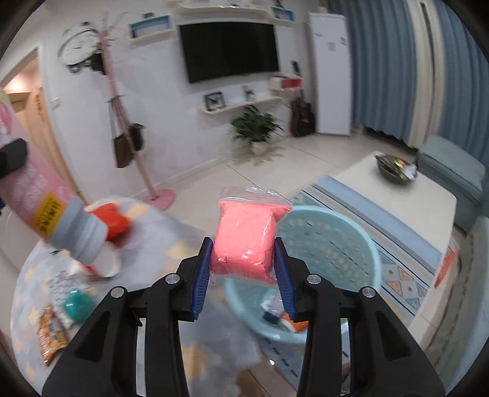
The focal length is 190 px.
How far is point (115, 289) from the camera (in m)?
0.061
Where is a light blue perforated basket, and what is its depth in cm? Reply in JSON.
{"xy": [336, 250], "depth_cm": 36.3}
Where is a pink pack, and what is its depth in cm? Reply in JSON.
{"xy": [252, 213], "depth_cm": 12.5}
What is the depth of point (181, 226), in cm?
29.1
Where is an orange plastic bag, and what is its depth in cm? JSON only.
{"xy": [118, 223], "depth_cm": 23.4}
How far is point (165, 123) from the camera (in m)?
1.532
